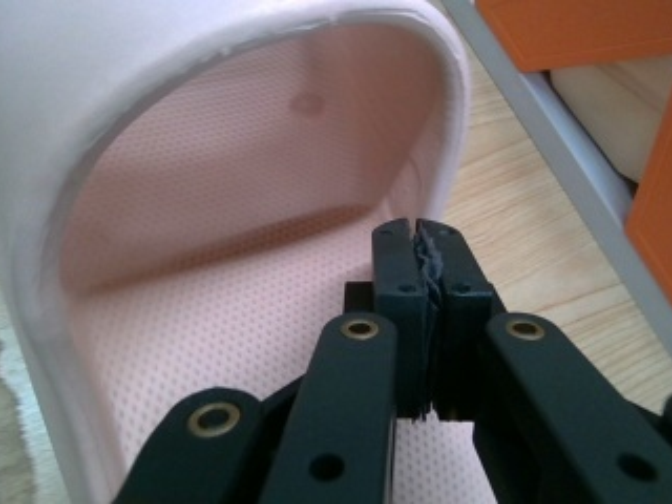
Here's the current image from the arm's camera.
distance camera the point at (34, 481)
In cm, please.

10.8 cm, roughly.

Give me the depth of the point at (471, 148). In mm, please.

Depth: 169 mm.

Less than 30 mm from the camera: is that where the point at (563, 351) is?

no

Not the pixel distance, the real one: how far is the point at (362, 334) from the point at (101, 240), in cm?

~7.6 cm

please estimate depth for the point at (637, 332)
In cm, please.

Roughly 15.4 cm.

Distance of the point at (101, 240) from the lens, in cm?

I'd say 11.6 cm.

